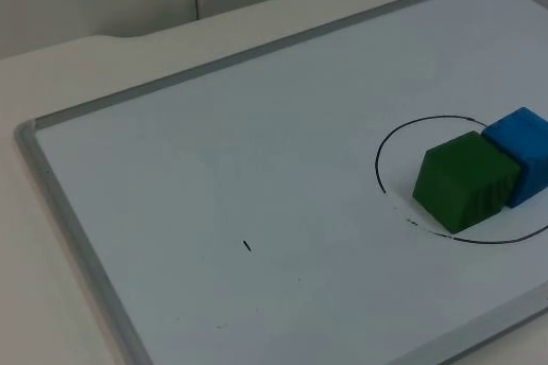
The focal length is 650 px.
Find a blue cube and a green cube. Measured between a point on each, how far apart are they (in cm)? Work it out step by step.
Blue cube: at (538, 146), depth ≈ 49.4 cm
Green cube: at (467, 178), depth ≈ 47.7 cm
Offset in the image plane ≈ 6.4 cm
Depth offset = 49.4 - 47.7 = 1.7 cm
Straight-line distance = sqrt(offset in the image plane^2 + depth offset^2) = sqrt(6.4^2 + 1.7^2) = 6.6 cm
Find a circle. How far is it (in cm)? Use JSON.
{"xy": [413, 216], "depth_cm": 52.2}
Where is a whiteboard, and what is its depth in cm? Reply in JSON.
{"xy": [262, 279], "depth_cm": 48.6}
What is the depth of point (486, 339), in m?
0.45
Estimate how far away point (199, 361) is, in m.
0.44
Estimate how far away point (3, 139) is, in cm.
61.0
